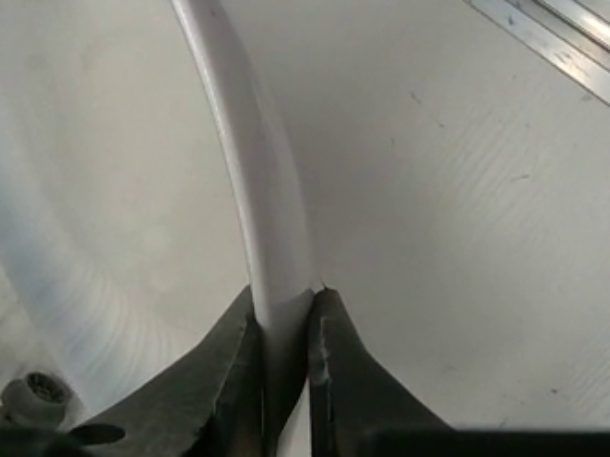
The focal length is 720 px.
From where the picture was taken, pixel <203, 17> is about 13.1 centimeters away.
In the real scene, pixel <574, 194> and pixel <450, 363> are separated by 10.1 centimeters, point to point.
Pixel <426, 395> is more remote from the camera than pixel <244, 153> by 23.2 centimeters.
Relative to the camera, pixel <574, 194> sits at a depth of 34.2 centimeters.
The distance from the camera to pixel <450, 363> is 35.4 centimeters.
Seen from the camera, pixel <360, 91> lies at a depth of 37.5 centimeters.
In this image, the depth of pixel <400, 28> is roughly 37.0 centimeters.
